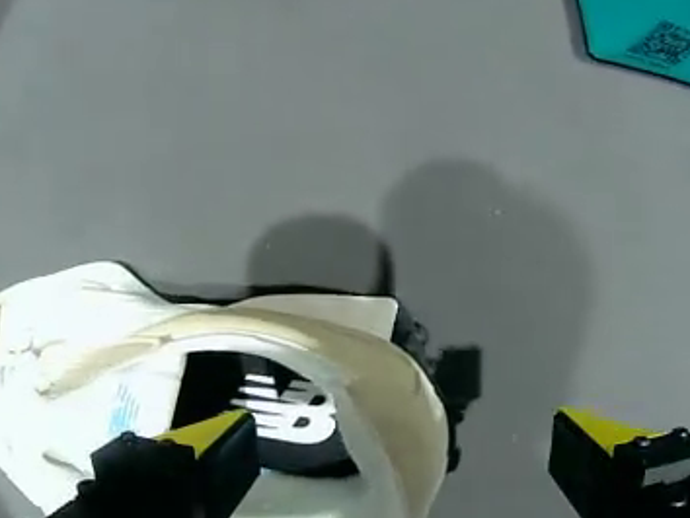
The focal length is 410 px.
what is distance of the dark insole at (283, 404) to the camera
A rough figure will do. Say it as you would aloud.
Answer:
seventeen centimetres
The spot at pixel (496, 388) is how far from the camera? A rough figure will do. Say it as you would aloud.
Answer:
twenty centimetres
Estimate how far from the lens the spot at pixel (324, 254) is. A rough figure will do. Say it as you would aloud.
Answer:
twenty-one centimetres
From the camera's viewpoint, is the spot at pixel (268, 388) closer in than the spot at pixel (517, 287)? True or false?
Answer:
true
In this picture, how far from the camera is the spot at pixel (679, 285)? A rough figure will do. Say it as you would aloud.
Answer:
nineteen centimetres
